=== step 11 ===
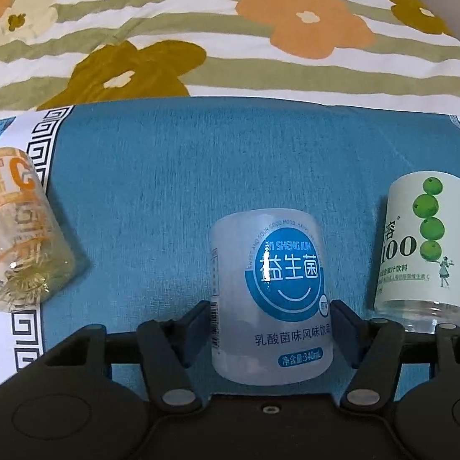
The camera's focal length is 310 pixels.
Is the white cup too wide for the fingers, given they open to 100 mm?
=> No.
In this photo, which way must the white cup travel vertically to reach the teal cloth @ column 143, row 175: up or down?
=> Up.
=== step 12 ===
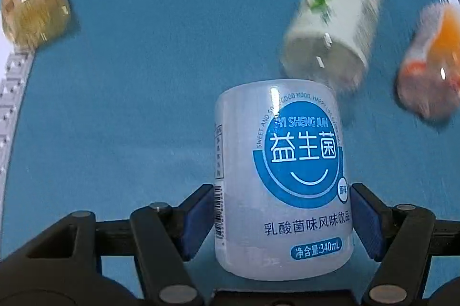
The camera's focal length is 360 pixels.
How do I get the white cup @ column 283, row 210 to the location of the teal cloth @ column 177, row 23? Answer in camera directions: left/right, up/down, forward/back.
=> 88 mm to the left, 108 mm up and 160 mm forward.
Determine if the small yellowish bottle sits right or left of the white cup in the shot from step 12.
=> Left.
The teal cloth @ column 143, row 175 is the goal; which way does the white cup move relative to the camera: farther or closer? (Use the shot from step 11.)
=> Farther.
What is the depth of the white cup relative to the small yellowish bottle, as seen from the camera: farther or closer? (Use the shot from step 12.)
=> Closer.
